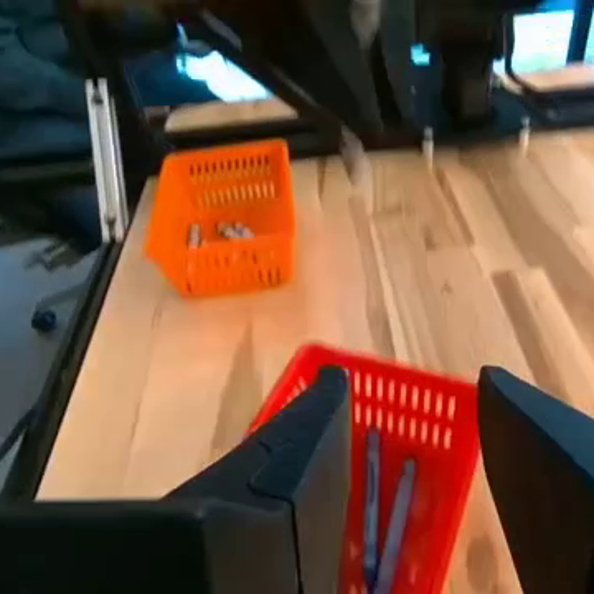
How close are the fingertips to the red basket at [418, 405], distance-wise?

Close to 202mm.

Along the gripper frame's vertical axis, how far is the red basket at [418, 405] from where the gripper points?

Move 109mm down.

